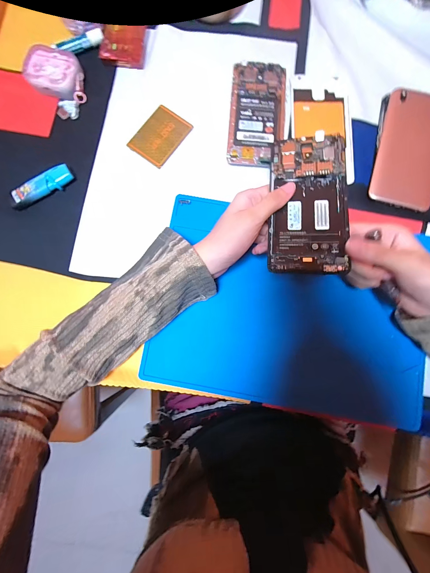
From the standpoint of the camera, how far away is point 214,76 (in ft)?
1.130

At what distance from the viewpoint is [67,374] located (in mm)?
242

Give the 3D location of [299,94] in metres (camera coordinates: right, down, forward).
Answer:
(0.114, -0.259, 0.332)

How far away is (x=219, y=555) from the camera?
20.4 cm

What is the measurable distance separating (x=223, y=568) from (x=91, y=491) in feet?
2.026

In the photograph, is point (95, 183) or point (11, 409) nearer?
point (11, 409)

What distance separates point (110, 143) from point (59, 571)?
2.738 feet

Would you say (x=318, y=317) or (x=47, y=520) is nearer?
(x=318, y=317)

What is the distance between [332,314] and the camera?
0.295m

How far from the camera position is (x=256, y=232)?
23.8 centimetres

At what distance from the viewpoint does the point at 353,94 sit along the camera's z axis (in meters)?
0.329

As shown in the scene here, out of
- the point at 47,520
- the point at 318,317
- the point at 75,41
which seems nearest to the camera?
the point at 318,317

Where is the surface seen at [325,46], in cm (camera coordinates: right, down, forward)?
(15.0, -32.6, 33.5)

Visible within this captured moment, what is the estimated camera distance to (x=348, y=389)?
29.0 cm

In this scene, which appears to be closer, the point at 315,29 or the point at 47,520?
the point at 315,29

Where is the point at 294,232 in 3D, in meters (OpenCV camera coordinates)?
(0.078, -0.053, 0.240)

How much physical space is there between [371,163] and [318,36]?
0.195 m

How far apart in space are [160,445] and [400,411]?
34.2cm

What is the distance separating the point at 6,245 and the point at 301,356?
389 mm

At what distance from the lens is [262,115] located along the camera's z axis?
1.036 feet

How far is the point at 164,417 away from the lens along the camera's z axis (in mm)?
442

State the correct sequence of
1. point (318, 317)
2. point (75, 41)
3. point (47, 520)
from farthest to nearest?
point (47, 520) > point (75, 41) > point (318, 317)

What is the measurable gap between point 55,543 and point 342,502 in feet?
2.024
